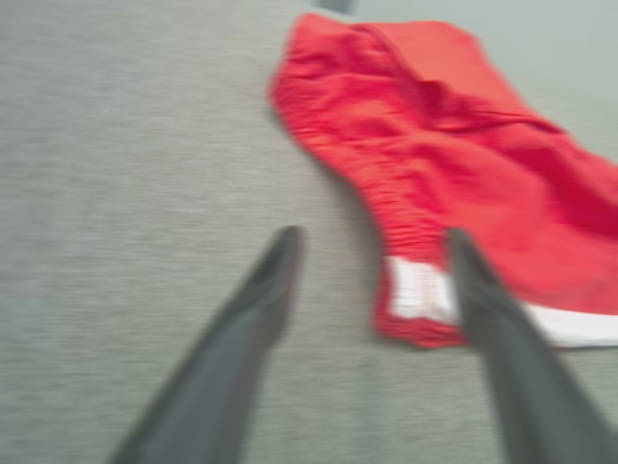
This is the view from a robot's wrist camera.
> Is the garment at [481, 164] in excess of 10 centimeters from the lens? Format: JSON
{"answer": true}
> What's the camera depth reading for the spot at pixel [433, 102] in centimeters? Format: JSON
{"answer_cm": 20.0}
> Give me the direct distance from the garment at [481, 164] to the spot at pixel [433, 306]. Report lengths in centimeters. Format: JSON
{"answer_cm": 8.4}
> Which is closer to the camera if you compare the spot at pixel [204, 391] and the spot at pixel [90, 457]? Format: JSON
{"answer": "spot at pixel [204, 391]"}
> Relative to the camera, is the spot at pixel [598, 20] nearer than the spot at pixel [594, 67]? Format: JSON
{"answer": true}
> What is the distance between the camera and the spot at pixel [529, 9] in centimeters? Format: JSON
{"answer_cm": 66.1}
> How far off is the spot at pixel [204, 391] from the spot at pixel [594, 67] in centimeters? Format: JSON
{"answer_cm": 111.5}
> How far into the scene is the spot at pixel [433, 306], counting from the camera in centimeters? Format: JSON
{"answer_cm": 14.2}
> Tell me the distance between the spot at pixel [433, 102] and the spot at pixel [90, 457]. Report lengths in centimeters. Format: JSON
{"answer_cm": 21.7}
